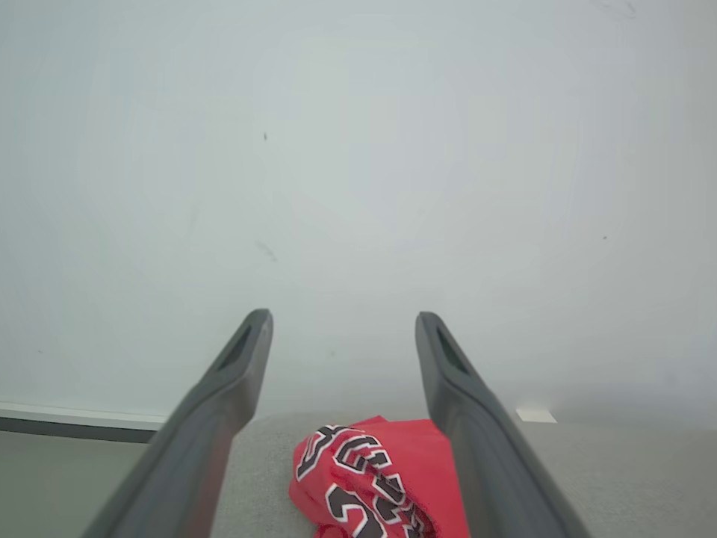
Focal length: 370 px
The depth of the crumpled red jersey seen at (370, 478) is 243 millimeters.
Comparing the spot at pixel (390, 363) with the spot at pixel (367, 46), the object at greater depth is the spot at pixel (390, 363).
Between the spot at pixel (296, 199) and the spot at pixel (328, 326), the greater distance from the camera belongs to the spot at pixel (328, 326).
Relative to the camera, the spot at pixel (222, 279) sits at a depth of 560 millimeters.
